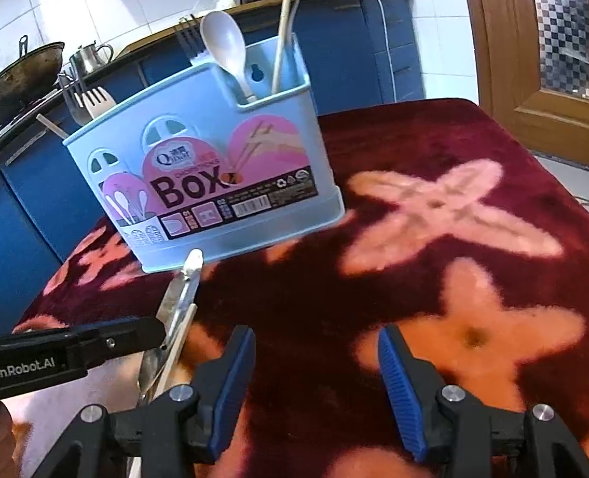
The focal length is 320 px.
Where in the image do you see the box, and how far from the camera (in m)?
(210, 183), 0.210 m

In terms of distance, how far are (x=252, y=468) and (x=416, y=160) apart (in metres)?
0.270

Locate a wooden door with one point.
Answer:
(569, 7)

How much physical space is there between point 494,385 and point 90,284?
345 mm

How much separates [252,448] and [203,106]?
0.186 metres

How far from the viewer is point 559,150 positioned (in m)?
1.014

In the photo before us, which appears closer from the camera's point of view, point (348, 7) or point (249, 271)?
point (249, 271)

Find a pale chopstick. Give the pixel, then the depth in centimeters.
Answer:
(282,38), 20.0 centimeters

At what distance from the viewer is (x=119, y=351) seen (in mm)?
137

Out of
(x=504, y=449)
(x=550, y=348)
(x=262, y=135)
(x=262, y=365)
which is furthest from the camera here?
(x=262, y=135)

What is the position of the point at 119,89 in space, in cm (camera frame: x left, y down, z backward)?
(38.6, -32.8, -56.6)

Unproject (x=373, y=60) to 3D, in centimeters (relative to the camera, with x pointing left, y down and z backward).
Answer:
(-29.5, -69.8, -107.3)

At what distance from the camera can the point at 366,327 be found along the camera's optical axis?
0.487ft

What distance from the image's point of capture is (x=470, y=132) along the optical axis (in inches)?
11.48

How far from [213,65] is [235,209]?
0.102m

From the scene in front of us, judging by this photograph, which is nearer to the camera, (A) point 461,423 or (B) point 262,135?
(A) point 461,423

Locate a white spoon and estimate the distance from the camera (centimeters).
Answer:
(223,43), 19.9 centimeters

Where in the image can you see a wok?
(16, 82)

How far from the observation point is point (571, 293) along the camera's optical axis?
4.54 inches

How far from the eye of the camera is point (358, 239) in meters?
0.208

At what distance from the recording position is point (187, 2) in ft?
3.193

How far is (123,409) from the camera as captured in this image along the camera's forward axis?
14.7 cm
